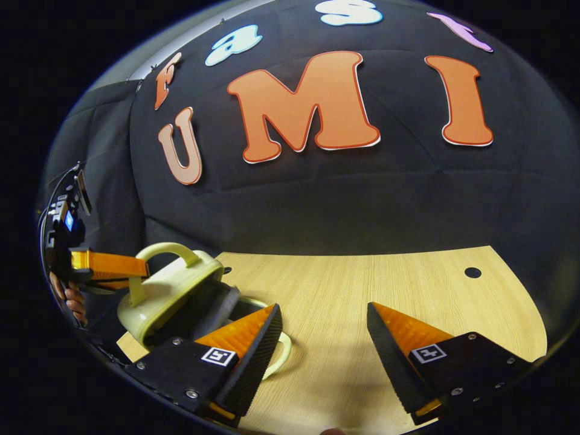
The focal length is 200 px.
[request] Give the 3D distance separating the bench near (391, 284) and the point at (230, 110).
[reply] Just about 0.69 m.
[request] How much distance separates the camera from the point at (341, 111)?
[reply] It's roughly 0.36 m from the lens.
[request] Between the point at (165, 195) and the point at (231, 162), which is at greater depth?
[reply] The point at (165, 195) is more distant.
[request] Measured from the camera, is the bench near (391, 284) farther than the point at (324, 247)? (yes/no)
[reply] no
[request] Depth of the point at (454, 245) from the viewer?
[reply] Maybe 0.43 m.
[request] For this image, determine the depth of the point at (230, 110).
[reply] 0.45 m or so.
